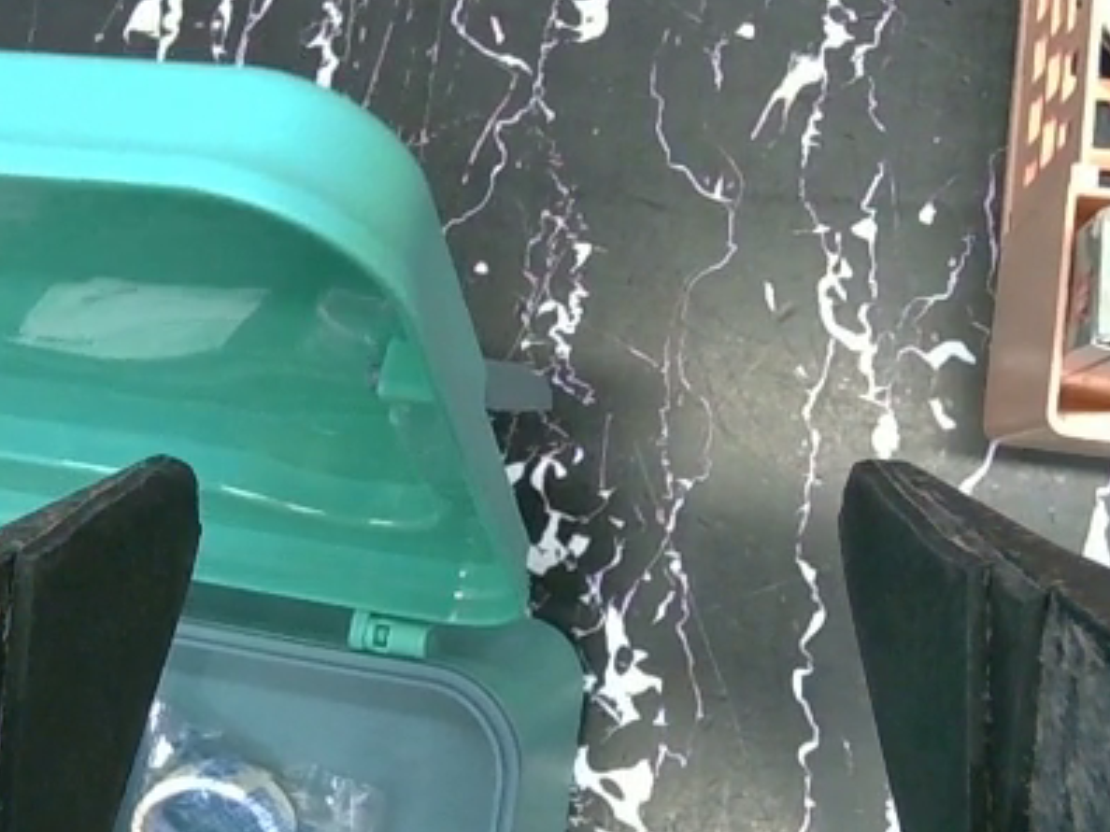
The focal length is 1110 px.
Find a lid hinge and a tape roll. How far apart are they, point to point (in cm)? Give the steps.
Lid hinge: pixel (371, 631), depth: about 25.8 cm
Tape roll: pixel (217, 819), depth: about 27.1 cm
Offset in the image plane: about 6.5 cm
Depth offset = 27.1 - 25.8 = 1.3 cm
Total distance = sqrt(offset in the image plane^2 + depth offset^2) = sqrt(6.5^2 + 1.3^2) = 6.6 cm
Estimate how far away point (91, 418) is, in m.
0.260
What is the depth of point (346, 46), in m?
0.416
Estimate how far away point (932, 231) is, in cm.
37.3
